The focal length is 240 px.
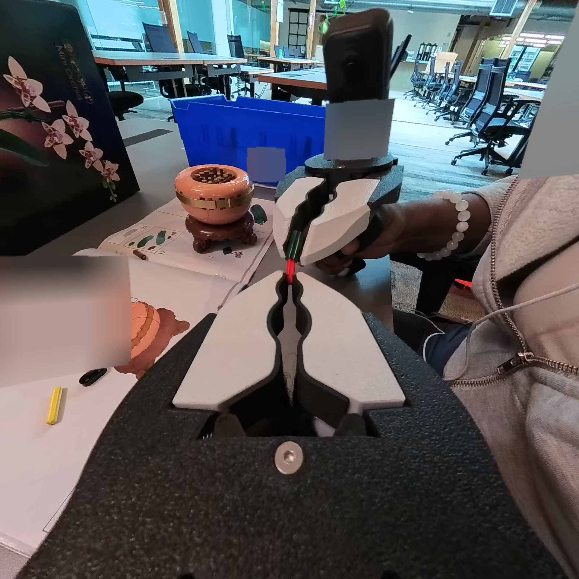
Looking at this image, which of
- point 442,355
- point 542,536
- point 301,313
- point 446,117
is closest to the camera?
point 301,313

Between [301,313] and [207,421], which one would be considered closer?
[207,421]

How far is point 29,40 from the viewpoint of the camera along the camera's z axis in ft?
0.720

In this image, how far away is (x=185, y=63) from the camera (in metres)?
2.201

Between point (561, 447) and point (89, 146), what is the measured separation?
0.489 m

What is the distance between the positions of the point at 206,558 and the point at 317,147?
0.420m

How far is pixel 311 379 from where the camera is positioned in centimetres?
7.0

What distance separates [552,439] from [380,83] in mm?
246

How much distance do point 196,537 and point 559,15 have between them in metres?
8.636

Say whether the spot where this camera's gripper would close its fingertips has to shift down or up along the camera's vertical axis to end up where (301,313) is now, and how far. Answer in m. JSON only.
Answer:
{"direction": "down", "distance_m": 0.018}

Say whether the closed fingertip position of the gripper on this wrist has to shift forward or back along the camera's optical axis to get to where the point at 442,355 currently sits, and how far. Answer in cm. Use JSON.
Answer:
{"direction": "forward", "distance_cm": 14.9}

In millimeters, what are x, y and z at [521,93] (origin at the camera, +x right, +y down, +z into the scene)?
(2696, -2278, 2826)

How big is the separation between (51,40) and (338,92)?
0.287 meters

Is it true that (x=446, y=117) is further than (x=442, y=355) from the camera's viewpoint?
Yes

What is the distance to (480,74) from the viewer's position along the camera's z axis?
3069 millimetres

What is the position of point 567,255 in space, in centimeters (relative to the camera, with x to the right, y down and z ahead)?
(18.0, -2.2, 15.8)

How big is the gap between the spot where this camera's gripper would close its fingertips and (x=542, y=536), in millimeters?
218

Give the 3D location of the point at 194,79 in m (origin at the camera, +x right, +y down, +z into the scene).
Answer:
(-1.122, -2.470, 2.857)

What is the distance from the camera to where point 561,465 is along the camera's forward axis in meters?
0.128

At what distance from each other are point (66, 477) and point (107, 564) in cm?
13.8

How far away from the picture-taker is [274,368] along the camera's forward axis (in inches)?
2.87

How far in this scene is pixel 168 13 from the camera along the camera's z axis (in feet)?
10.219

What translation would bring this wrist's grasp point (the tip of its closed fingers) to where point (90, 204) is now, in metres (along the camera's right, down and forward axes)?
(-0.251, -0.098, 0.163)

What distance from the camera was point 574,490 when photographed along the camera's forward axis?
121 mm

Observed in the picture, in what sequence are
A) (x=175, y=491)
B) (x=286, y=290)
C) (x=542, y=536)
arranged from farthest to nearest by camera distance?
(x=542, y=536), (x=286, y=290), (x=175, y=491)

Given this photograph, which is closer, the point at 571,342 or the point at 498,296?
the point at 571,342

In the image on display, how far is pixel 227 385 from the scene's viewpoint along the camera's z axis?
6.9cm
